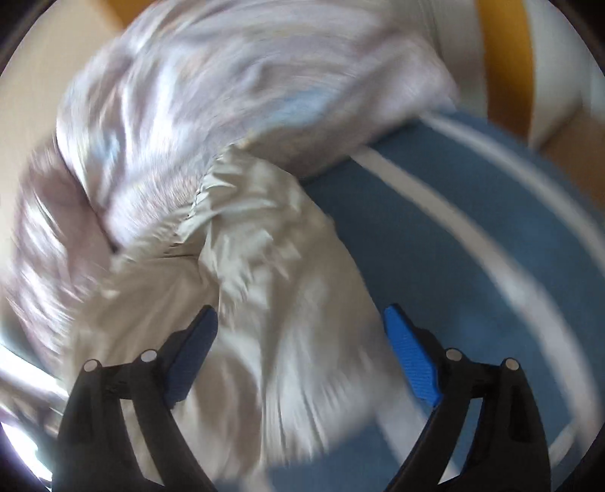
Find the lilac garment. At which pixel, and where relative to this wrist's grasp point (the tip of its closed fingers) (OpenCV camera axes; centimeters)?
[208, 95], offset (-8.4, -17.0, 3.1)

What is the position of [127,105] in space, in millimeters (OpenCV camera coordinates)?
(-178, -144, 152)

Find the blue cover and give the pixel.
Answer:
(415, 245)

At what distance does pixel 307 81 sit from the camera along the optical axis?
177mm

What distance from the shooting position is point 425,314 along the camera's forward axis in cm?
11.3

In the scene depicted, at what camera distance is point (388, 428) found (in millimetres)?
86

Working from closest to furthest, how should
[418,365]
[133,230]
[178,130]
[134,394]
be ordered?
[134,394] < [418,365] < [178,130] < [133,230]

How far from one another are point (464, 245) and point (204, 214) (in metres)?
0.188

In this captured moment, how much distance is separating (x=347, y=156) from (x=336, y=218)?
8.1cm

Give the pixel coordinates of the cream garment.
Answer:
[264,283]

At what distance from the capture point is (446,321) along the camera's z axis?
0.345 feet

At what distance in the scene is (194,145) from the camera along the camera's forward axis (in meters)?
0.186

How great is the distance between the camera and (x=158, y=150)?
0.179 metres

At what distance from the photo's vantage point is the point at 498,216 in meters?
0.118

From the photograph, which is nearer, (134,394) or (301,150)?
(134,394)

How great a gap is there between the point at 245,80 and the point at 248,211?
0.122 metres

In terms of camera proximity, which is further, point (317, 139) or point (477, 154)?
point (317, 139)

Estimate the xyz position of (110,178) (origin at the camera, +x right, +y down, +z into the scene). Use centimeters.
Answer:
(-22.1, -8.0, 19.2)

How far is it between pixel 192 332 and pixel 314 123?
212 millimetres

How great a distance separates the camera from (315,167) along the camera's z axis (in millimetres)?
227
